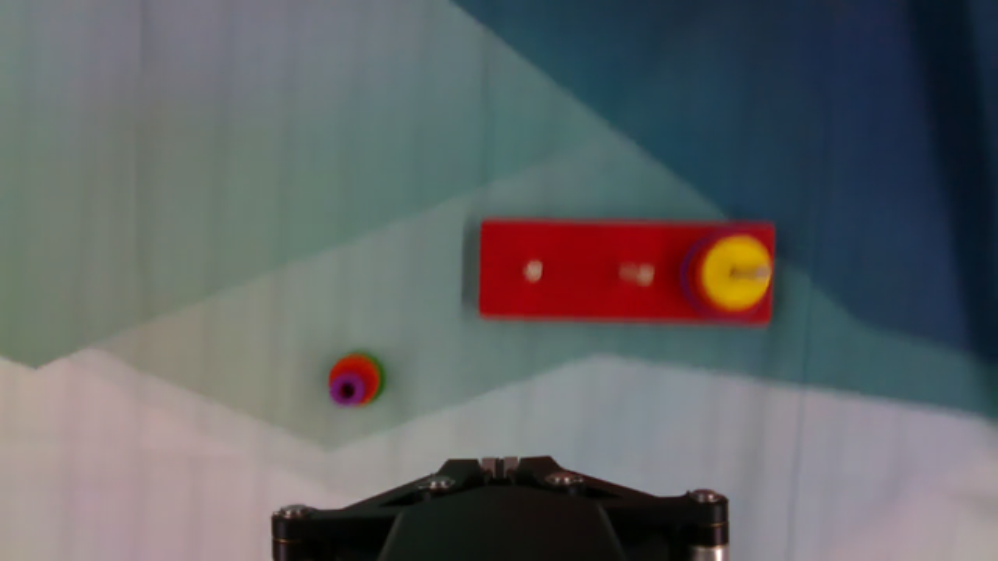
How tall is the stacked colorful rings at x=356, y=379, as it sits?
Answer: Around 25 mm
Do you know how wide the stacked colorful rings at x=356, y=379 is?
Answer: Around 32 mm
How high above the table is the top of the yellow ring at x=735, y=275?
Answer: Around 39 mm
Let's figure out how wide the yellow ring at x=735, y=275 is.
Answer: Around 40 mm
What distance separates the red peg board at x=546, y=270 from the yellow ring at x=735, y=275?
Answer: Around 110 mm
